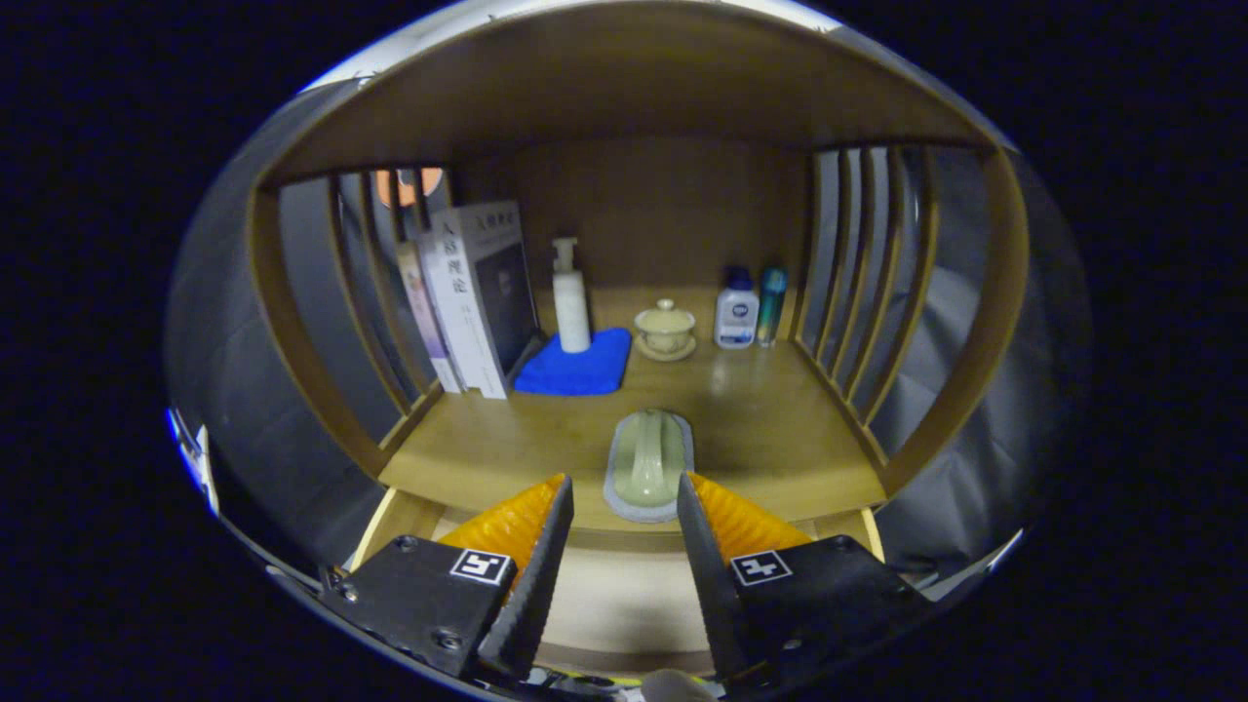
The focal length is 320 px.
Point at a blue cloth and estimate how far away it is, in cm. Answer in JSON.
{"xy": [557, 373], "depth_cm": 40.2}
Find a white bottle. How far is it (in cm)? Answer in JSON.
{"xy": [738, 300], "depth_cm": 42.6}
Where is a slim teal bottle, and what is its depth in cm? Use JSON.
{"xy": [773, 286], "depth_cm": 41.6}
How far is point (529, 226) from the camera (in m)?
0.41
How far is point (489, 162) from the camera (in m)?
0.34
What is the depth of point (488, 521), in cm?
9.5
